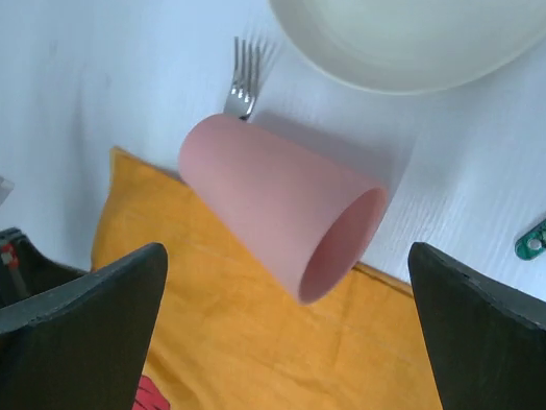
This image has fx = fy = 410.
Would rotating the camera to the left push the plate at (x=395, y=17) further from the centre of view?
yes
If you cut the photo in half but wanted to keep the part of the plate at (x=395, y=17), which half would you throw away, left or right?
left
